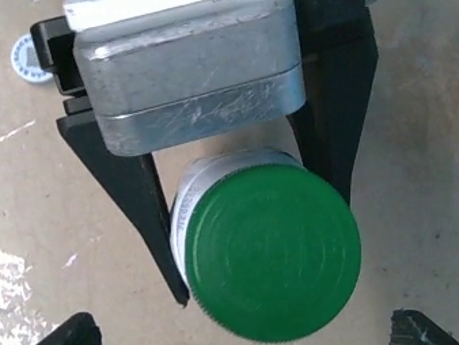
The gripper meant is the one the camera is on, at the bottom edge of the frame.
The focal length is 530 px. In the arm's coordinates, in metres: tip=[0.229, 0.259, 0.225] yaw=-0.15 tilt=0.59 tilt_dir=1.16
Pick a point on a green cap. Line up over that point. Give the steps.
Green cap: pixel (270, 246)
Going straight down, the gripper lands at: (234, 319)
Offset right in the image ≈ 0.007 m
Offset up in the image ≈ 0.015 m
Image right, in the arm's axes = (cos(yaw), sin(yaw)) = (cos(-0.15), sin(-0.15)) = (0.989, -0.149)
Image up, in the arm's axes = (-sin(yaw), cos(yaw)) = (0.149, 0.989)
Move = offset right × image right + offset up × image up = 0.007 × (0.989, -0.149) + 0.015 × (0.149, 0.989) = (0.009, 0.014) m
Target = tip + move = (0.229, 0.259) + (0.009, 0.014) = (0.238, 0.273) m
Distance to move = √(0.009² + 0.014²) = 0.017 m
Lined up before moving (within 0.02 m)? 0.017 < 0.02, so yes
